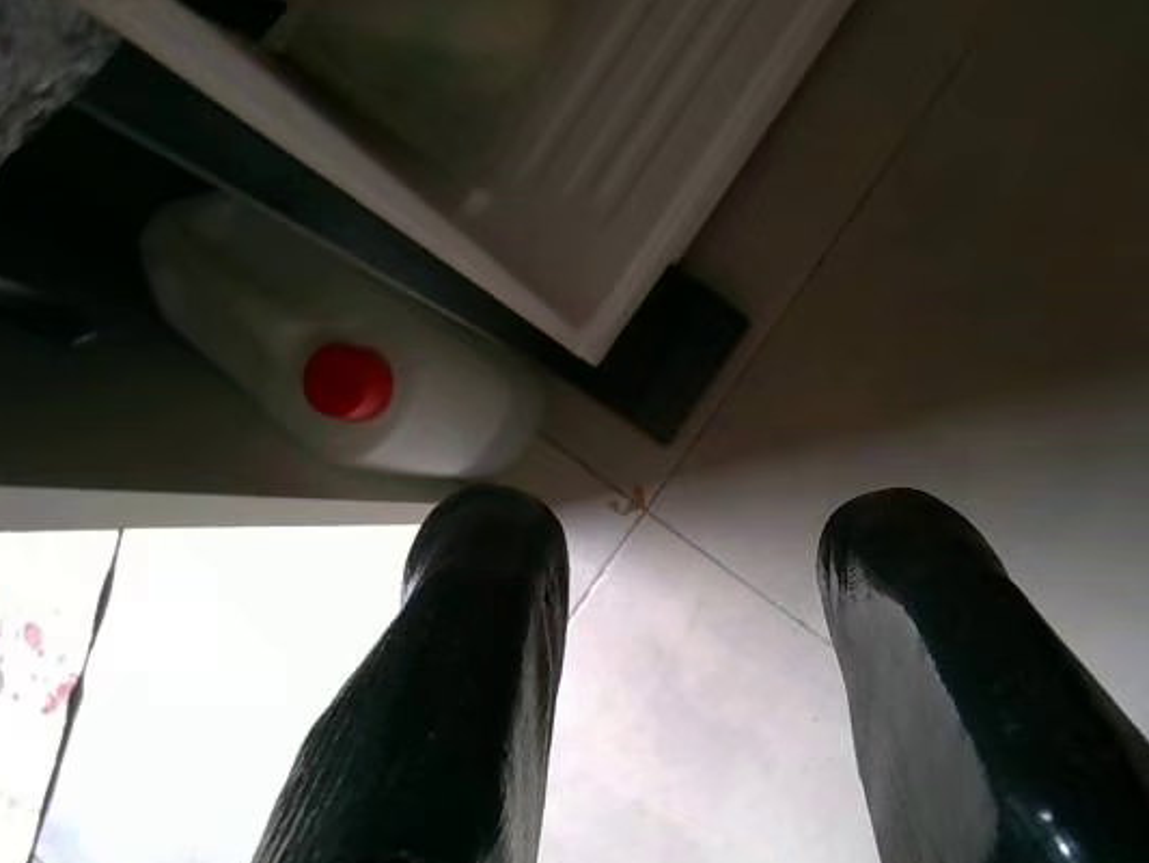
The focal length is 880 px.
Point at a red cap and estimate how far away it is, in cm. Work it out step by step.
Location: (345, 380)
Endpoints: (302, 382), (393, 382)
Apparent size = 393 − 302 = 91 px
True size ≈ 4.5 cm
Distance from the camera = focal length × true size / apparent size = 880 × 4.5 / 91 = 43.5 cm
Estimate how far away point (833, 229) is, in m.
0.62
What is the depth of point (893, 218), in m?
0.62
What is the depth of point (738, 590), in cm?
64.6
